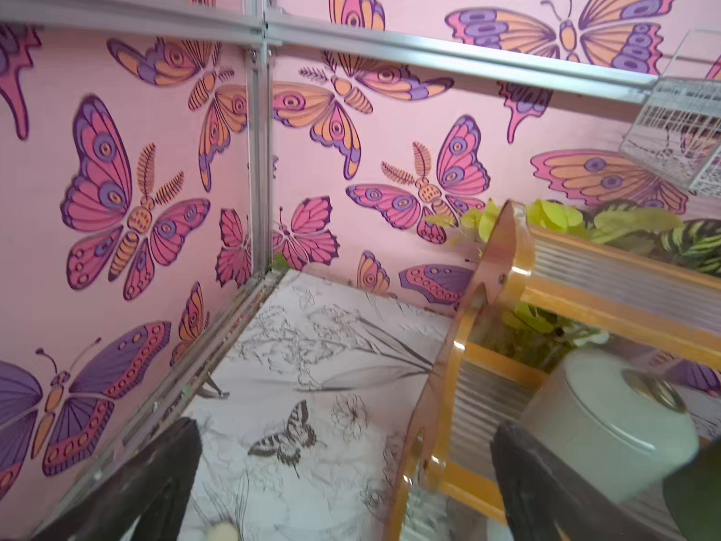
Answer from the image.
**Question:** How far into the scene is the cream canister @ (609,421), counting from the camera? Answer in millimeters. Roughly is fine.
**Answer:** 186 mm

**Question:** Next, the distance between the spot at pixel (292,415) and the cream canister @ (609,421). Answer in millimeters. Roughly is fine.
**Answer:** 332 mm

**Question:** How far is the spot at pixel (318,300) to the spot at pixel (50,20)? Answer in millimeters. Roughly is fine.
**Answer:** 461 mm

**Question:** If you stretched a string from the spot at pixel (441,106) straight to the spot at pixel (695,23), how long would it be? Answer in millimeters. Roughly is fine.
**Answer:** 291 mm

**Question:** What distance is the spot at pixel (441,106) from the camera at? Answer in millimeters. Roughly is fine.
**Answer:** 466 mm

